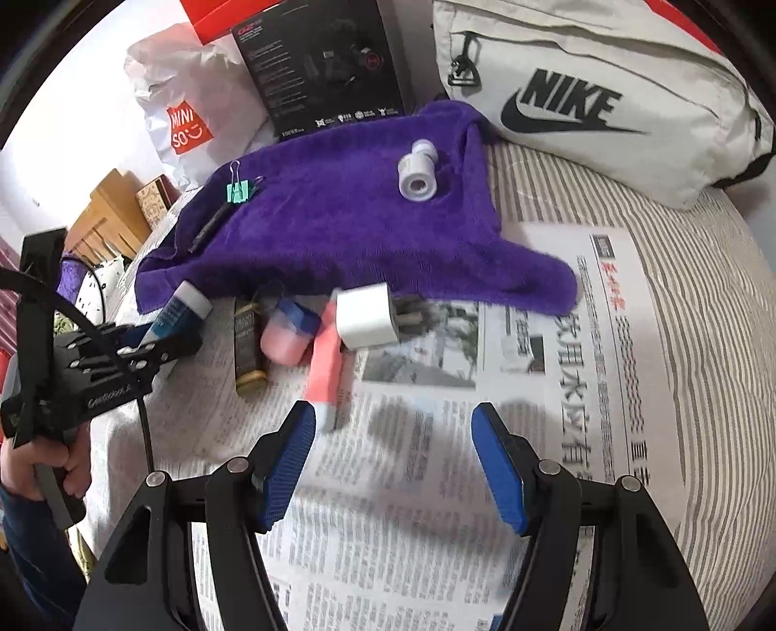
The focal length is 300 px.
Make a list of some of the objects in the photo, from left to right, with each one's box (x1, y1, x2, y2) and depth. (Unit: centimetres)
newspaper: [81, 224, 686, 631], 11.3 cm
purple towel: [136, 101, 577, 315], 23.8 cm
green binder clip: [226, 160, 249, 204], 29.3 cm
black tube with gold cap: [234, 299, 276, 397], 18.6 cm
pink jar with blue lid: [260, 299, 321, 367], 15.8 cm
pink highlighter: [305, 299, 341, 433], 14.9 cm
white power adapter: [336, 283, 425, 350], 14.9 cm

